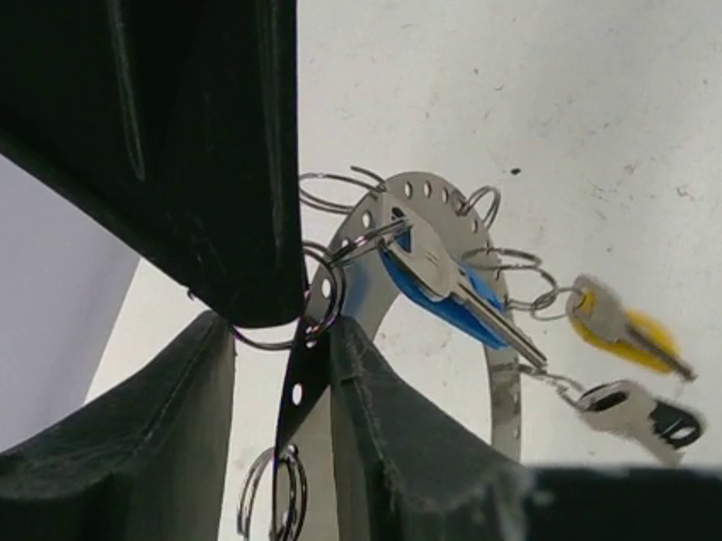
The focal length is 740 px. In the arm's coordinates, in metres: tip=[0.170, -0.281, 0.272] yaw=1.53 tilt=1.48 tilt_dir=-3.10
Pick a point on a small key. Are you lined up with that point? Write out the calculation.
Small key: at (625, 332)
Where the gripper would land if it went straight down: (717, 529)
Gap right in the picture: about -0.017 m
Gap up in the picture: about 0.096 m
Picture right, in the arm's axes = (cos(yaw), sin(yaw)) = (cos(1.53), sin(1.53)) = (0.041, 0.999)
Picture up, in the arm's axes = (-sin(yaw), cos(yaw)) = (-0.999, 0.041)
Move = gap right * picture right + gap up * picture up = -0.017 * (0.041, 0.999) + 0.096 * (-0.999, 0.041) = (-0.097, -0.013) m
Target = tip + move = (0.170, -0.281) + (-0.097, -0.013) = (0.073, -0.294) m
Length of the move = sqrt((-0.097)^2 + (-0.013)^2) = 0.098 m
Lined up (within 0.02 m)? 0.098 >= 0.02, so no
